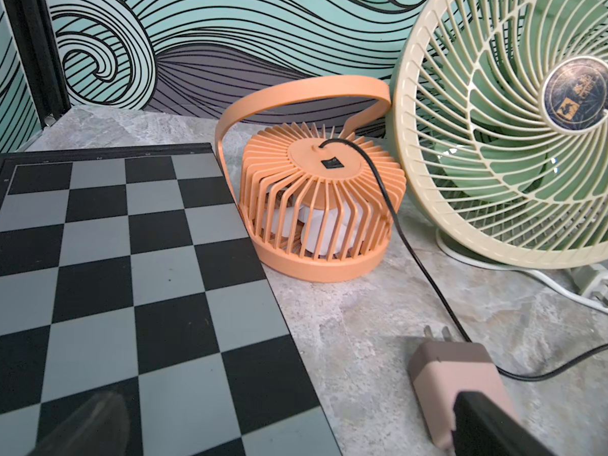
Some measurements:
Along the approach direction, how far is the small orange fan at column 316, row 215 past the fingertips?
~13.8 cm.
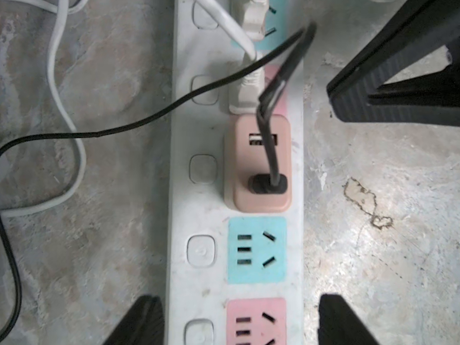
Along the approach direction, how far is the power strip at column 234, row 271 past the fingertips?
~5.7 cm.
